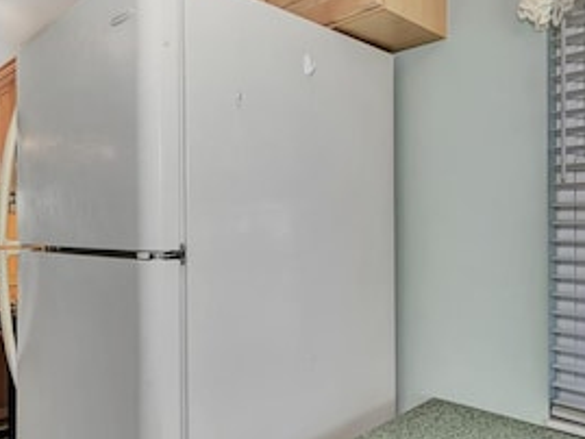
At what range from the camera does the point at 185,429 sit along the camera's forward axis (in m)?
1.05

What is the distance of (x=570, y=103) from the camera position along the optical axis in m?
1.33

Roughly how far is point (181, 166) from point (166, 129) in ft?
0.24

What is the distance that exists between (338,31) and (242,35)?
1.24ft

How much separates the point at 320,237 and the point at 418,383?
588mm

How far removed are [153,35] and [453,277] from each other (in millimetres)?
1007

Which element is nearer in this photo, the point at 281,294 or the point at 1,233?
the point at 281,294

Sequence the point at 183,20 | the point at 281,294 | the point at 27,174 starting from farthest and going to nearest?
1. the point at 27,174
2. the point at 281,294
3. the point at 183,20

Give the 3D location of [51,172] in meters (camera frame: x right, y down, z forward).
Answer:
(-0.59, -0.11, 1.33)

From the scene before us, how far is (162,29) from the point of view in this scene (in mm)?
1020

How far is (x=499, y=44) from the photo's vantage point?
1433 mm

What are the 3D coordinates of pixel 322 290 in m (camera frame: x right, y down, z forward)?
(0.07, 0.17, 1.34)

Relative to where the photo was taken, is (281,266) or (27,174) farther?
(27,174)

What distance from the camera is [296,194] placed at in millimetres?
1273

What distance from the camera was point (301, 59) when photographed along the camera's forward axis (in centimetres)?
128

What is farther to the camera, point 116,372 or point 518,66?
point 518,66

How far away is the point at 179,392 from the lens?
1035mm

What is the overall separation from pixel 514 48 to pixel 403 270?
67 centimetres

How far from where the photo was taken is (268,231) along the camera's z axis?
1.20 metres

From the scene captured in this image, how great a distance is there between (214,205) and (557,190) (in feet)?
2.75

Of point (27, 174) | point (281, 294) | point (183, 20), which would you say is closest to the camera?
point (183, 20)

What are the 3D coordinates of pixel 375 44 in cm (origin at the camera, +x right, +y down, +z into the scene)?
(23, -50, 157)

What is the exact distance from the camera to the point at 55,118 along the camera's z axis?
4.27 ft
